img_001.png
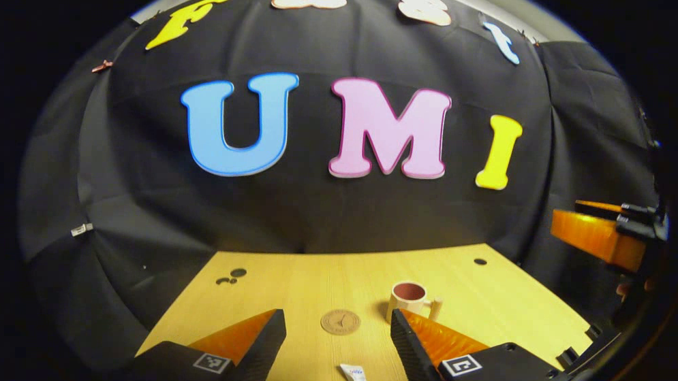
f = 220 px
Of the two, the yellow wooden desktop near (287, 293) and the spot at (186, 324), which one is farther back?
the yellow wooden desktop near (287, 293)

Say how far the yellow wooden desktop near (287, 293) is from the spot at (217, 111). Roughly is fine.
63 centimeters

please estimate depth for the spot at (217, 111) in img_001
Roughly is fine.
52 centimeters

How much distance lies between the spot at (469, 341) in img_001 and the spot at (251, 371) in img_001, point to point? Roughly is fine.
12 centimeters

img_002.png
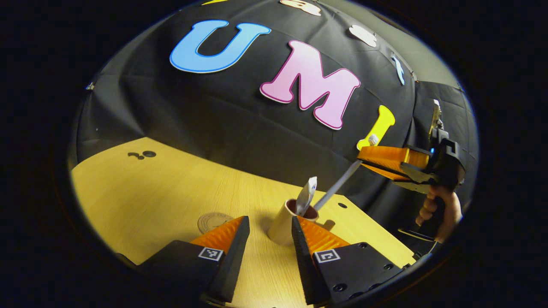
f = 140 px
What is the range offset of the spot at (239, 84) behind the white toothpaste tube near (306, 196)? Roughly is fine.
13 centimeters

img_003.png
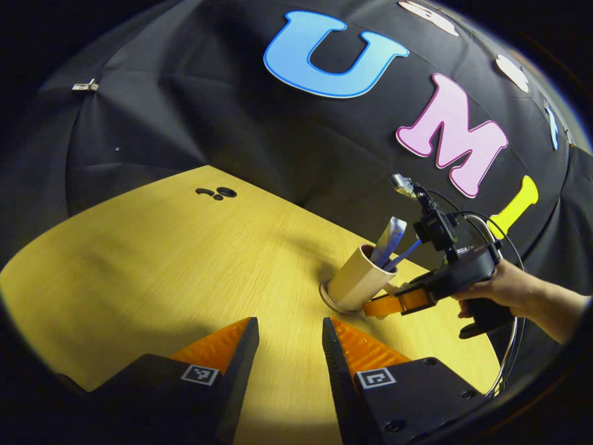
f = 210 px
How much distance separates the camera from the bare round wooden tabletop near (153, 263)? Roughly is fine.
21 centimeters

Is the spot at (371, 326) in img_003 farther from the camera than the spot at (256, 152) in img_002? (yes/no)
no

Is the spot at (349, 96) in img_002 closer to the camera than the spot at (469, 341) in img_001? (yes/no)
no

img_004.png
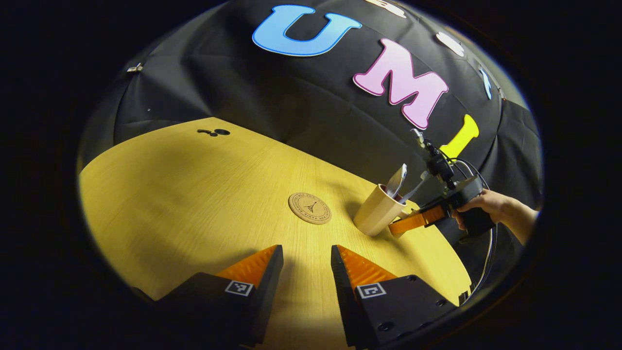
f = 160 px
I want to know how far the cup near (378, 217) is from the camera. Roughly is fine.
27 centimeters

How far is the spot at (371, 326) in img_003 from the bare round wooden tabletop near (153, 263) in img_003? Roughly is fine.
35 centimeters

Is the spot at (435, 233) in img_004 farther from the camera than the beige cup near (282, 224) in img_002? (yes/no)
yes

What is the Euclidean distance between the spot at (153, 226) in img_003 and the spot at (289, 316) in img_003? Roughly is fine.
26 centimeters

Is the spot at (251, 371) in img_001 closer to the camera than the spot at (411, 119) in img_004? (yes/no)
yes

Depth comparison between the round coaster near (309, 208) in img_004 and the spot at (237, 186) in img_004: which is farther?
the round coaster near (309, 208) in img_004

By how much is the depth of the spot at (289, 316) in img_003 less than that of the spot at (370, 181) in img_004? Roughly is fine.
39 centimeters

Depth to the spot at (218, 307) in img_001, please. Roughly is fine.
43 centimeters

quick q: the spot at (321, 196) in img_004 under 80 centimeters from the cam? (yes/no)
yes

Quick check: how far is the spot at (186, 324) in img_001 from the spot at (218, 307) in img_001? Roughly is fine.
11 centimeters

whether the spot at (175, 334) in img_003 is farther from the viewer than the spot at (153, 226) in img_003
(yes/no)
no

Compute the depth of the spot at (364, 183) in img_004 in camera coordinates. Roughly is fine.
60 centimeters

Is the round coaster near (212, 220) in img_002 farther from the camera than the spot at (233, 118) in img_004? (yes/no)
no

